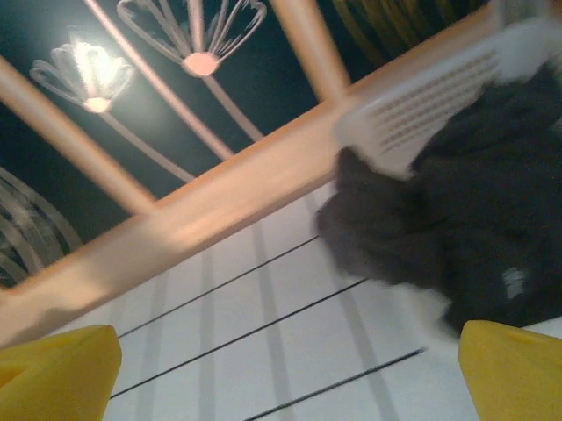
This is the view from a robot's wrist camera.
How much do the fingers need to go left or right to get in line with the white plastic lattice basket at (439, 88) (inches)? 7.8in to the right.
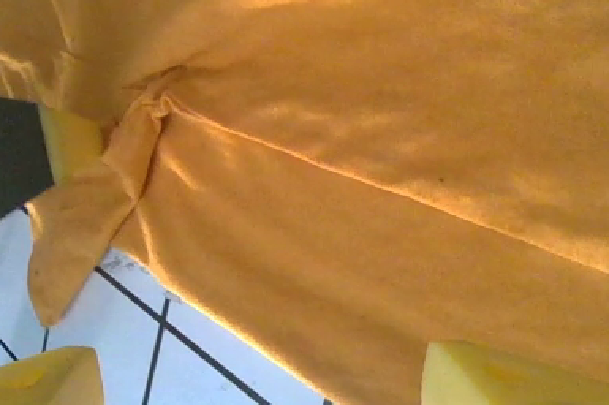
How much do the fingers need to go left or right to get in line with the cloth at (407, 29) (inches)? 2.1in to the right.
